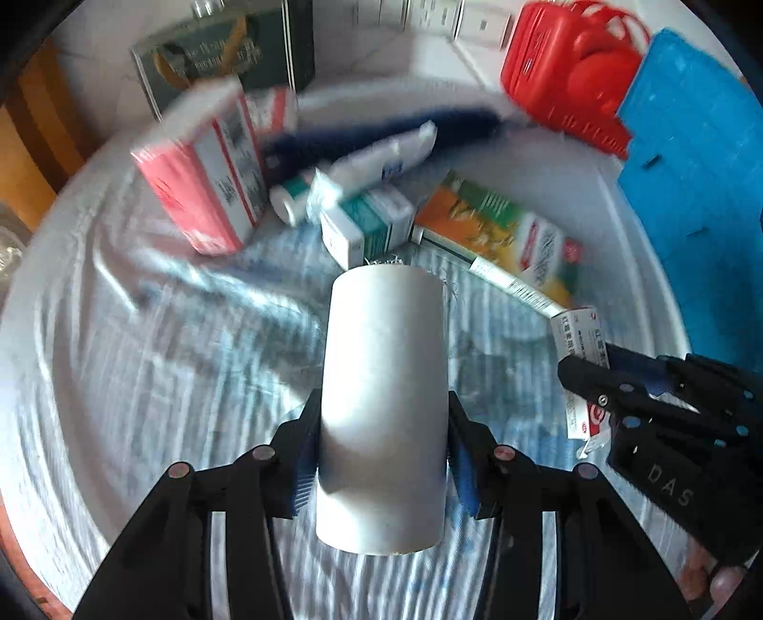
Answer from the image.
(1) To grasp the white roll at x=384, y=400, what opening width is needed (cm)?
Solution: 4.7
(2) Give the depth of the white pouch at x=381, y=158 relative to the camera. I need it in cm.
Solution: 18.8
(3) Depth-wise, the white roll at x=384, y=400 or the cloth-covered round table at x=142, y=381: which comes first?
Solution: white roll
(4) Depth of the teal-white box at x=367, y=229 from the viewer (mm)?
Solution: 186
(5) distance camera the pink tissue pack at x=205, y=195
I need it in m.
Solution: 0.152
